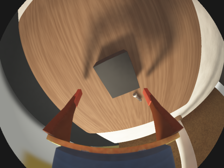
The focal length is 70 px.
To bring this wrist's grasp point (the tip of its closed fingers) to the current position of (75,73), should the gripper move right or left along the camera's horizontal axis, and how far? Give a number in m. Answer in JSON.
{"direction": "left", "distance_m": 0.061}

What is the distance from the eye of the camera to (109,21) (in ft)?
0.238

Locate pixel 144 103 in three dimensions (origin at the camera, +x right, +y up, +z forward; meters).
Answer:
(0.075, -0.044, 0.153)

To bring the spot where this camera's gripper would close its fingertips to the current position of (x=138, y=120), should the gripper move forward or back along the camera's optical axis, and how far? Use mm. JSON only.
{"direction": "forward", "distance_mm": 86}

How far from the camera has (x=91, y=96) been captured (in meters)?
0.137

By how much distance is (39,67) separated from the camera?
0.097 m

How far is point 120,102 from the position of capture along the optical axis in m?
0.147

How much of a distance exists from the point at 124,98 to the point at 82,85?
0.083m

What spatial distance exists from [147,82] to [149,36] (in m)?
0.077

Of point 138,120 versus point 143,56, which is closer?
point 143,56

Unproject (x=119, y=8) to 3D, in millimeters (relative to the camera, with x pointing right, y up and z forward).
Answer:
(9, 99, 62)

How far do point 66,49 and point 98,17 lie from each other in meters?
0.063

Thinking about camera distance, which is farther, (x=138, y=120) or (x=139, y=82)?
(x=138, y=120)

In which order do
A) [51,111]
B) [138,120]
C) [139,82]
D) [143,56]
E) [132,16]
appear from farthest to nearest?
[51,111]
[138,120]
[139,82]
[143,56]
[132,16]

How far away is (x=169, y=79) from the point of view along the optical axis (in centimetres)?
12.1

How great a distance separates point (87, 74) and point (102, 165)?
11.4 cm

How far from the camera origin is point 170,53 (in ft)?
0.308

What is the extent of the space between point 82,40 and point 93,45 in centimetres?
1.9

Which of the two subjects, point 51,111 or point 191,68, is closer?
point 191,68

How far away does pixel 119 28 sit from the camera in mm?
79

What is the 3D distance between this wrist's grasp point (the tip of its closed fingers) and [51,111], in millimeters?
2324

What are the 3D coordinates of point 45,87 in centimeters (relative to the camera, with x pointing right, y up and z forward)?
(-15.3, -0.7, 12.3)

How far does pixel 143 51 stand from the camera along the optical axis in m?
0.095

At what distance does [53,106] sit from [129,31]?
2020 millimetres

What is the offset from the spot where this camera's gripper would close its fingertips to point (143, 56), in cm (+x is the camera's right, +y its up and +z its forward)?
(4.5, 5.2, -0.9)

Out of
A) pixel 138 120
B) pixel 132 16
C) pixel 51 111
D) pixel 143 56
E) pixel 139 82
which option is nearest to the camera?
pixel 132 16

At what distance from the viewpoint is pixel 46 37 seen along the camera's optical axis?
7.2 cm
